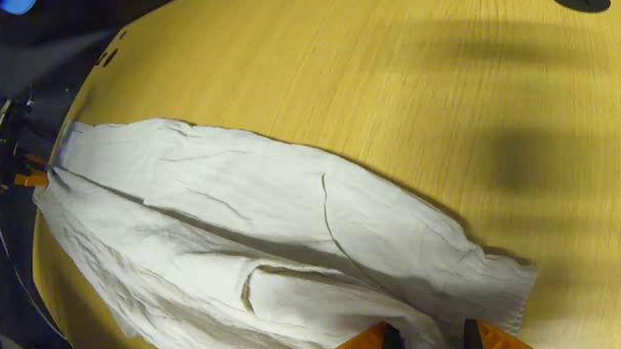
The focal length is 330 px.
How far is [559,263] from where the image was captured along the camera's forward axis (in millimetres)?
123

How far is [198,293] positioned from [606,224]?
0.26 m

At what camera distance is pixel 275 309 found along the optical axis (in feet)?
0.54

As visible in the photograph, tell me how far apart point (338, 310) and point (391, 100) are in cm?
14.9

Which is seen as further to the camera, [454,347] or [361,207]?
[361,207]

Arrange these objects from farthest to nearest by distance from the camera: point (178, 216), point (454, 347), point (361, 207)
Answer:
1. point (178, 216)
2. point (361, 207)
3. point (454, 347)

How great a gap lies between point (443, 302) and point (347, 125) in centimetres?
13.8

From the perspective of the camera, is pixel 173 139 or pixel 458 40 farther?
pixel 173 139

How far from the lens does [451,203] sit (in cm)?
16.3

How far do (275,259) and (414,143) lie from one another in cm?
11.2

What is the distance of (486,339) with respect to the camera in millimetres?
96

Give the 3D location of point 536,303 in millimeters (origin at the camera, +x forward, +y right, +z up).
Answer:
(122, 108, -76)

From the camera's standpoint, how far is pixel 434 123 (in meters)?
0.18

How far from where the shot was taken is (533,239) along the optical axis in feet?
0.44

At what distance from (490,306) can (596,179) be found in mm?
101

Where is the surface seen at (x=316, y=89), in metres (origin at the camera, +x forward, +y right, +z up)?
(0.239, 0.001, 0.071)

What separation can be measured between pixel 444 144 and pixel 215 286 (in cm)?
17.3

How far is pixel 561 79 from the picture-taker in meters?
0.15

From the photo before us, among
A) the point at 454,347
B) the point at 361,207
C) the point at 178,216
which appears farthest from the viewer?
the point at 178,216

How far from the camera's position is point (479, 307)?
0.418 ft

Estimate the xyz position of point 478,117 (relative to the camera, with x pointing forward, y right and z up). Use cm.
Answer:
(17.3, 9.8, 4.1)

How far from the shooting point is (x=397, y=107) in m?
0.20

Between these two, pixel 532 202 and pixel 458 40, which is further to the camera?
pixel 458 40
